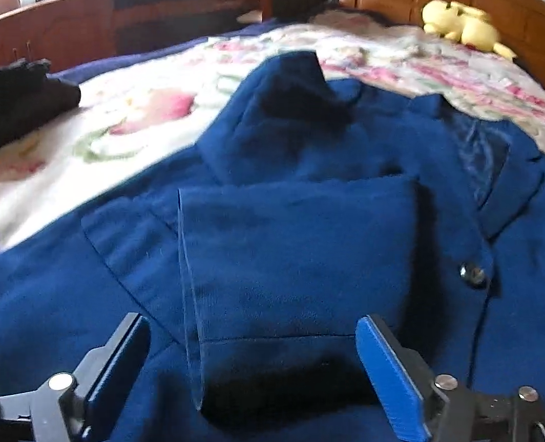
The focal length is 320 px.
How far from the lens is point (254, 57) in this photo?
2.098 feet

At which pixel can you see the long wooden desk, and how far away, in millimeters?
(61, 23), 698 millimeters

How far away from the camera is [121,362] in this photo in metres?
0.080

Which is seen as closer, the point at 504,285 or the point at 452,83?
the point at 504,285

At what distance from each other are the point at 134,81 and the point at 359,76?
16.22 inches

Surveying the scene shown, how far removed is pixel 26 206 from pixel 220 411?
0.247 m

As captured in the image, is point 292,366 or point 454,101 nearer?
point 292,366

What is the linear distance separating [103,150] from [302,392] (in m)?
0.308

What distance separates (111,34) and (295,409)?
1178 millimetres

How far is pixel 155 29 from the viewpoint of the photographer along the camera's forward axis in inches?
39.92

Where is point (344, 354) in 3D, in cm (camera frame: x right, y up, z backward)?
(2.9, -5.2, -11.7)

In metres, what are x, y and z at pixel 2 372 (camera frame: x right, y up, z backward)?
(-0.141, -0.079, -0.111)

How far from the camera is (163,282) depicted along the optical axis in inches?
6.61

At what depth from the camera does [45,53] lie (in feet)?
2.313

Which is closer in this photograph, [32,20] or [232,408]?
[232,408]

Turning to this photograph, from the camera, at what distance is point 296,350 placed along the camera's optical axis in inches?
4.62

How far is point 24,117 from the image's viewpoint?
335 mm

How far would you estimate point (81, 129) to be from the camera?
35.1 centimetres
